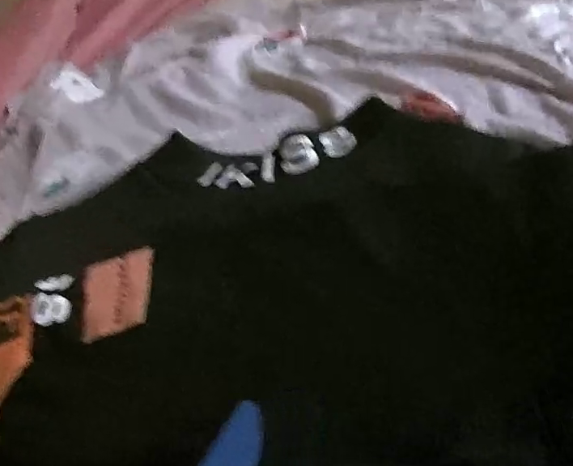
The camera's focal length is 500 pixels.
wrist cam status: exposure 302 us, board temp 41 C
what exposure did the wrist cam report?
302 us
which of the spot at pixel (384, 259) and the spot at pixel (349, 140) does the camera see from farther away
The spot at pixel (349, 140)
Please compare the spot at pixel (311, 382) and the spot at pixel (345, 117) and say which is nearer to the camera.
The spot at pixel (311, 382)
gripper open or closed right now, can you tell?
can't tell from this view
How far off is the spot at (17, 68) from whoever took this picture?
64.4 cm
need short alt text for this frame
Black garment with patches on rumpled fabric
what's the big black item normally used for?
wearing as clothing
